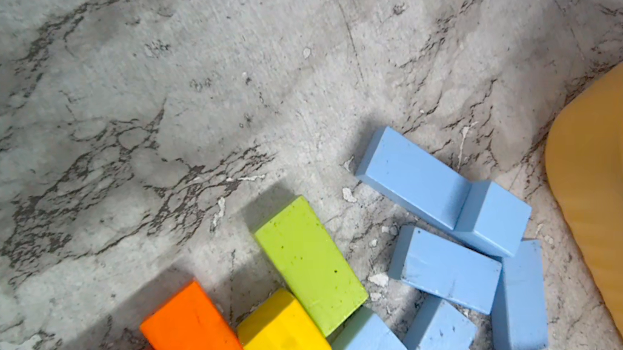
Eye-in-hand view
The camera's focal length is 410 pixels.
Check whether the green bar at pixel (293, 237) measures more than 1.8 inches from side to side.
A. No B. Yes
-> A
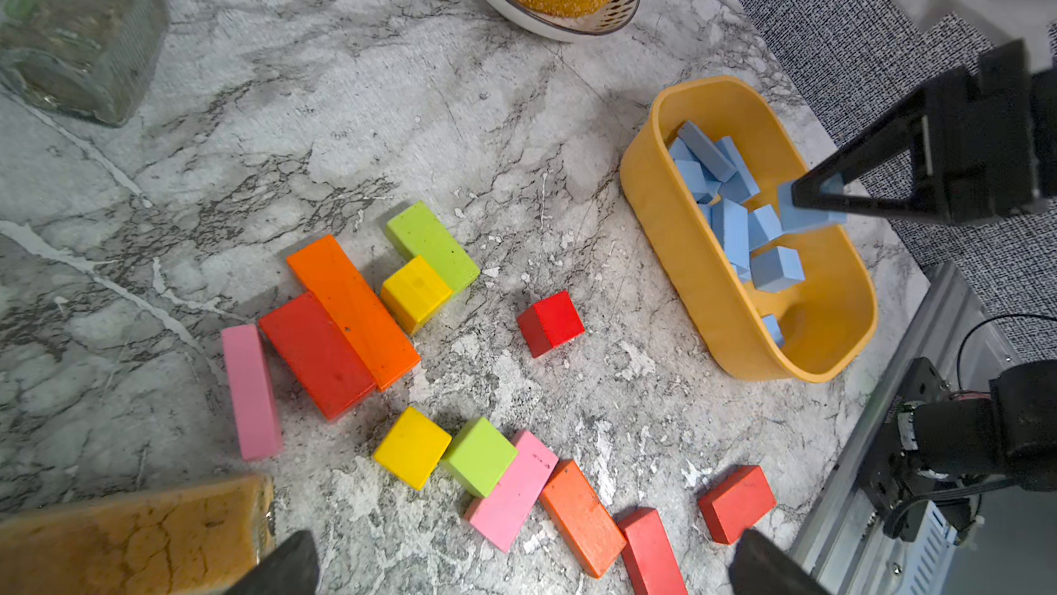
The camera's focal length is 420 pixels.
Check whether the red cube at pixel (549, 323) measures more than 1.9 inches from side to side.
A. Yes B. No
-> B
